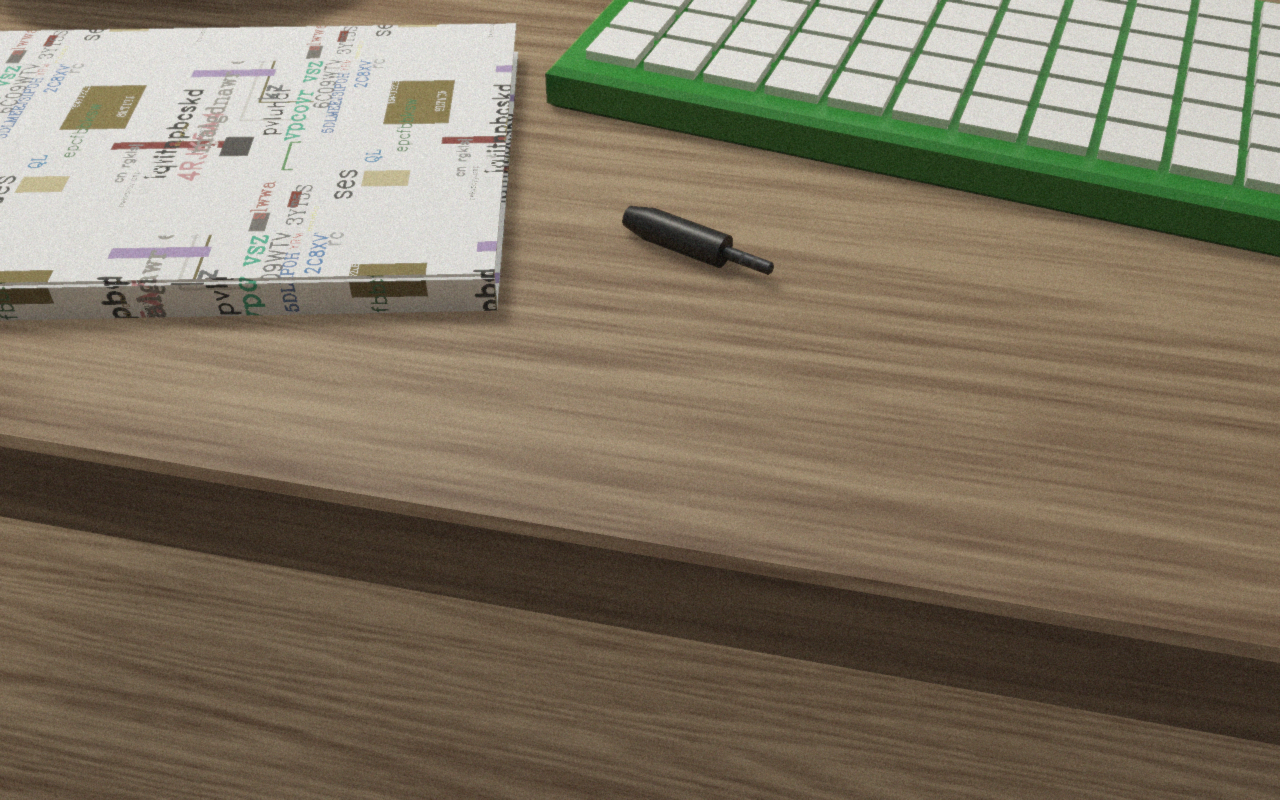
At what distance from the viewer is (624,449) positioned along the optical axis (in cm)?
28.7

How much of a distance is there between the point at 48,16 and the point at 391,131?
164 mm

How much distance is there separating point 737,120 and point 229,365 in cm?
16.1

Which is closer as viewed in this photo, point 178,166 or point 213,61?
point 178,166

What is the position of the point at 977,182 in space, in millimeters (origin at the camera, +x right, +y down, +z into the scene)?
(94, -61, 357)

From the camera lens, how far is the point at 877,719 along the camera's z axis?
3.673 ft

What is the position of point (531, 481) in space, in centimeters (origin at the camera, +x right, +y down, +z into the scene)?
(-2.4, 1.8, 28.0)

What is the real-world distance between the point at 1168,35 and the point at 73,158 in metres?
0.327

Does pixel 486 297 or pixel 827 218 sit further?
pixel 827 218

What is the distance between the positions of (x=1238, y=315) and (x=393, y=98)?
0.241m

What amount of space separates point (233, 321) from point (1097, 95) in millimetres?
248

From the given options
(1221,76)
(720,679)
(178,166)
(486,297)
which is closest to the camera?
(486,297)

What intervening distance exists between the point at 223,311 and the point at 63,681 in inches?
38.00

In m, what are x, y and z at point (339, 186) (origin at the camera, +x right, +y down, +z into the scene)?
(-0.081, -0.058, 0.345)

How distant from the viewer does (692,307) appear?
32.4cm

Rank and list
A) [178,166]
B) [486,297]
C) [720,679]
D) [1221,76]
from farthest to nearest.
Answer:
[720,679], [1221,76], [178,166], [486,297]

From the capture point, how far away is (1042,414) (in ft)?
0.969

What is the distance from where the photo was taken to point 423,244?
326 millimetres

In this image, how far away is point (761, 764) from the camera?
108.7cm

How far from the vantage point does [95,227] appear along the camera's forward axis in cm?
33.1

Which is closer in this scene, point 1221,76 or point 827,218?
point 827,218

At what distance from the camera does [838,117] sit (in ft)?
1.200

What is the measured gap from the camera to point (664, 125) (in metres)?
0.385
